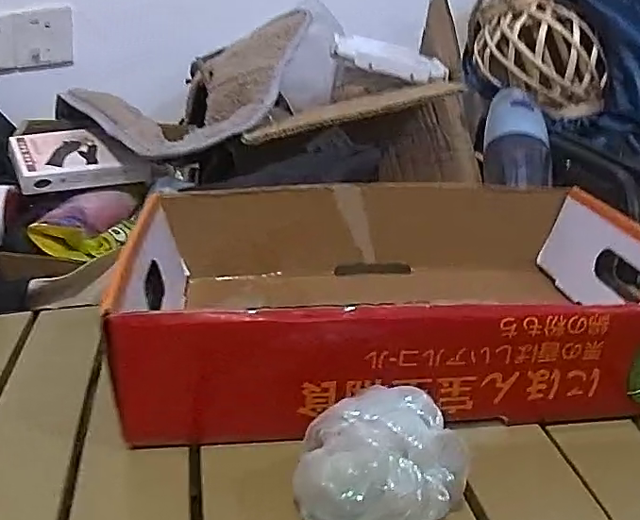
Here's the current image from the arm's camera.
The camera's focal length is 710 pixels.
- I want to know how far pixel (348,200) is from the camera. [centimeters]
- Relative to the camera, pixel (348,200) sits at a depth of 54.2 centimeters.
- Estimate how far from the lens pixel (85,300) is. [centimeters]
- The distance from the camera to pixel (85,300) is 52.8 centimeters.
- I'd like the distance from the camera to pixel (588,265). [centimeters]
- The distance between the lens and pixel (588,265) is 50.2 centimeters.
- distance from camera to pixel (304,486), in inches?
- Pixel (304,486) appears at a camera distance of 10.6 inches.
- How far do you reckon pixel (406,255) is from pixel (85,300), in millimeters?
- The distance separating pixel (406,255) and pixel (85,300) is roughly 254 millimeters.
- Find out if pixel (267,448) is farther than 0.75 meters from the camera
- Nope
